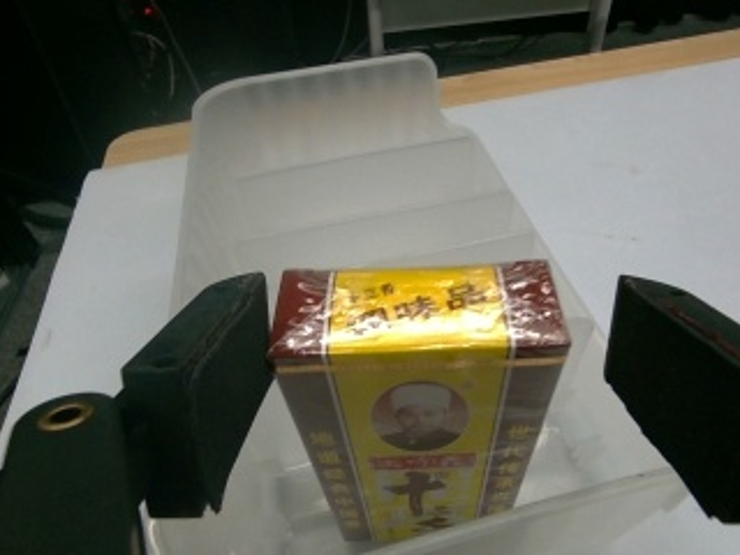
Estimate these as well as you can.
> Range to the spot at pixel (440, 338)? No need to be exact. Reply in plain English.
Its depth is about 10cm.
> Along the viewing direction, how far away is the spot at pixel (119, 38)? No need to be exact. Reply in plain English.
About 122cm from the camera.
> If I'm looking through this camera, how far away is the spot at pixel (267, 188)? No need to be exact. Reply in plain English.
Somewhere near 26cm.
